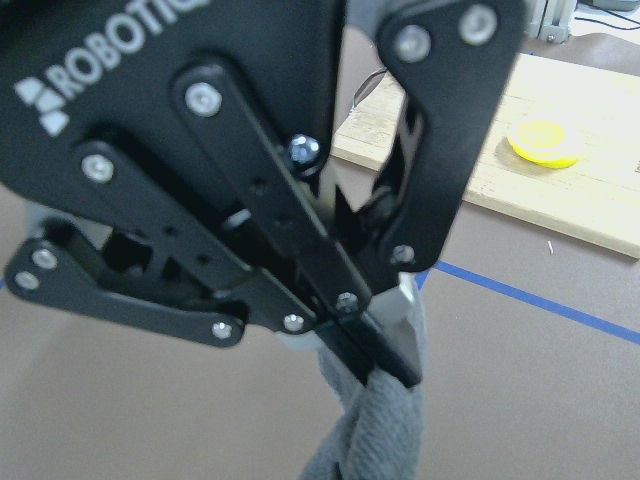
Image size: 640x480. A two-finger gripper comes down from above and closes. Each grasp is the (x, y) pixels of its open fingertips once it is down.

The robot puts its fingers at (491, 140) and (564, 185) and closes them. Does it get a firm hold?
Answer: No

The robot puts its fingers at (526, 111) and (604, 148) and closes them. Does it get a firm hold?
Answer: No

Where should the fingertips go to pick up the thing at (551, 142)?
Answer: [[497, 138], [591, 157]]

